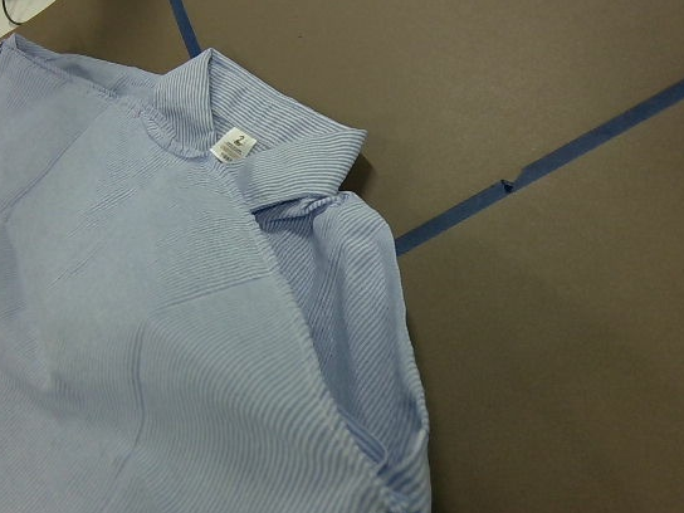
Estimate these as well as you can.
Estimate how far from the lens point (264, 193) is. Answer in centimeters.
32.8 cm

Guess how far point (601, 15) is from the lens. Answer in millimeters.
327 mm

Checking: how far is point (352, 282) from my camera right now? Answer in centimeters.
26.5 cm

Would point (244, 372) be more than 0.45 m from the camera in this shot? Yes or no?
No

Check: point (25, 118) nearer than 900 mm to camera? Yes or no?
Yes

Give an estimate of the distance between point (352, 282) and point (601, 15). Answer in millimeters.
217 mm

